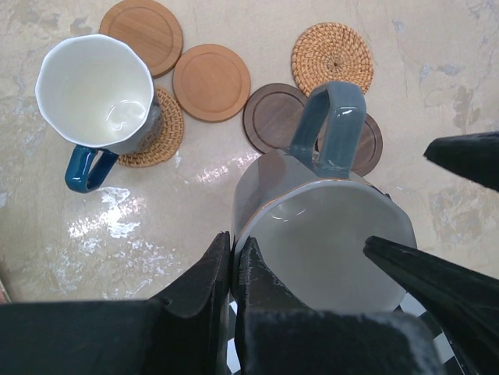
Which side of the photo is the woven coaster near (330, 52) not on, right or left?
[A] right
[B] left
[B] left
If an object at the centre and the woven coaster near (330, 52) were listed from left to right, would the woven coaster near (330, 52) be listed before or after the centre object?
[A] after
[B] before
[A] after
